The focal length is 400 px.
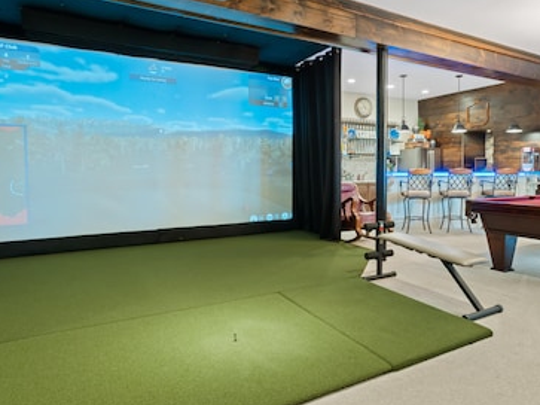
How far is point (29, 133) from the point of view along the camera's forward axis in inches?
208

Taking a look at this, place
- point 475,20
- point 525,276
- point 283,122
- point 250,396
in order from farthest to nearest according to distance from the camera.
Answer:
point 283,122 → point 475,20 → point 525,276 → point 250,396

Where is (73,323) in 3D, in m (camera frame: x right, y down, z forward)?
(-1.35, 0.83, 3.08)

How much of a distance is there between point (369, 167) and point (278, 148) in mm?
3987

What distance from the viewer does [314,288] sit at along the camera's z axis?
3688 mm

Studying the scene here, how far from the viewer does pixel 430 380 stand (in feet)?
6.87

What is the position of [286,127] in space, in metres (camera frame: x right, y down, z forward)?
(0.31, -1.30, 6.78)

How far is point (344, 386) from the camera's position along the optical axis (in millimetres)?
2087

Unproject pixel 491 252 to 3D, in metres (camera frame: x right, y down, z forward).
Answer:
(2.41, 0.54, 4.11)

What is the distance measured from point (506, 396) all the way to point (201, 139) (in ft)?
16.8

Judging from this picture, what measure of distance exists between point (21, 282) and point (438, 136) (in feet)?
30.0

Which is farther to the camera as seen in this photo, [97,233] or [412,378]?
[97,233]

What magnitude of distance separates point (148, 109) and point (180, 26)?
50.4 inches

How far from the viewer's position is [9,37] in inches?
202

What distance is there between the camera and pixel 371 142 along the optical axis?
9885 mm

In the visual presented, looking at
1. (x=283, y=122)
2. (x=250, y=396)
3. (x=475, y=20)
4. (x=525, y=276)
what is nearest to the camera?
(x=250, y=396)

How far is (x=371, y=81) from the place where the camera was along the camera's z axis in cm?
830

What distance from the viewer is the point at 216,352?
2.53 meters

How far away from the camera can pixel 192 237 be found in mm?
6250

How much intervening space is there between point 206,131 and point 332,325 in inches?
161

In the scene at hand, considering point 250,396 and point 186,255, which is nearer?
point 250,396

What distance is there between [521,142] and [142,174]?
725cm

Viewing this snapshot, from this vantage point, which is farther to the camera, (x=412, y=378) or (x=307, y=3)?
(x=307, y=3)
